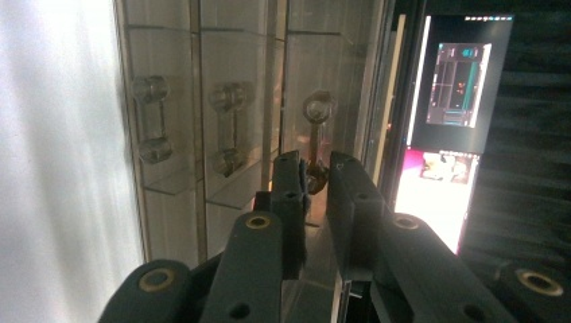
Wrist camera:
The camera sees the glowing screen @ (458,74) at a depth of 1.47 meters.
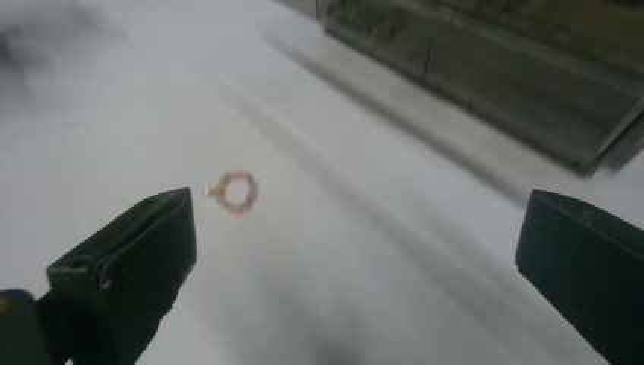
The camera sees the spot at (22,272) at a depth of 0.17 meters.
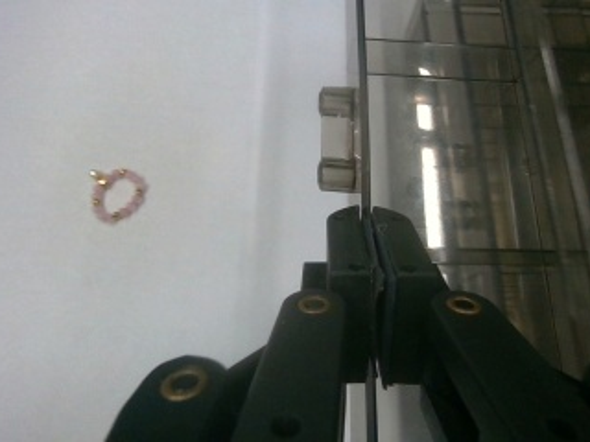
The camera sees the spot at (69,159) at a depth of 0.22 meters.
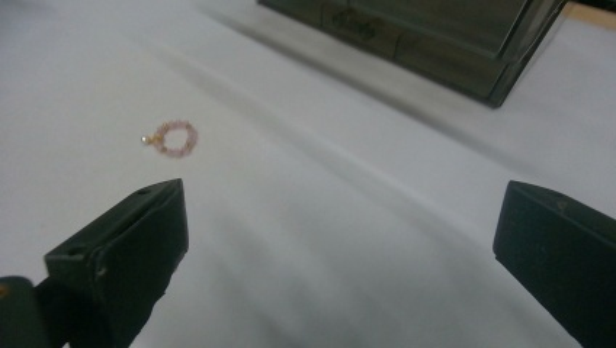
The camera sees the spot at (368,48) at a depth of 0.25 meters.
